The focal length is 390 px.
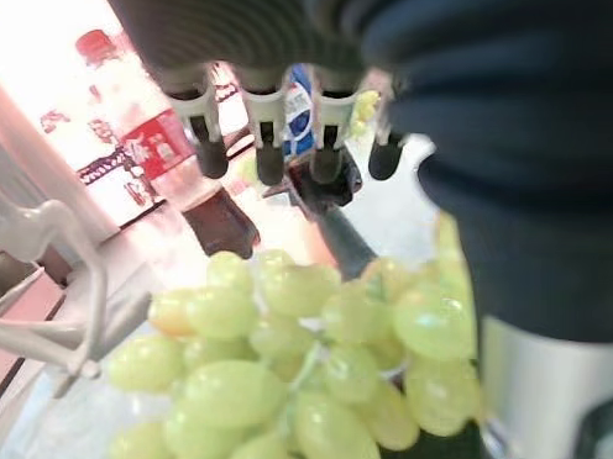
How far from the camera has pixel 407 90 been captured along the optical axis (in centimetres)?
6.4

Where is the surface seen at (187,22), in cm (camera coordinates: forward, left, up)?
(8.6, 2.6, 4.4)

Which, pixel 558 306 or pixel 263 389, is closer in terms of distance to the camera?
pixel 558 306

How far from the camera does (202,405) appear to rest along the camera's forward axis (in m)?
0.132

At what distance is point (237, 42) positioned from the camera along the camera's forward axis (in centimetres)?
9.1

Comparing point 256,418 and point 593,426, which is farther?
point 256,418

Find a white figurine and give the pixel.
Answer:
(22,264)

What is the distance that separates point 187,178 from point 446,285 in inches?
13.15

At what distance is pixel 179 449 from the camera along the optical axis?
13.1 cm

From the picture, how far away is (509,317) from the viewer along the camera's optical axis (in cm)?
6.4

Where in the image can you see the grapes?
[282, 402]

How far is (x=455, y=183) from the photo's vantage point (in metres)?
0.061

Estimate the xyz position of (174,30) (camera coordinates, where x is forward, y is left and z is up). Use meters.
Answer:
(0.088, 0.029, 0.043)

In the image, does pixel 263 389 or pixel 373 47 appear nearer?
pixel 373 47

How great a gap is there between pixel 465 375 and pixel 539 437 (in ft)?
0.179

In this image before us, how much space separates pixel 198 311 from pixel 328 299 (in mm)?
52

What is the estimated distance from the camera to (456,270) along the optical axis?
0.128 metres

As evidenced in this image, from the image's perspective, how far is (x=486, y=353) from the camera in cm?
7.2

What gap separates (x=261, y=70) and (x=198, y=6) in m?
0.024
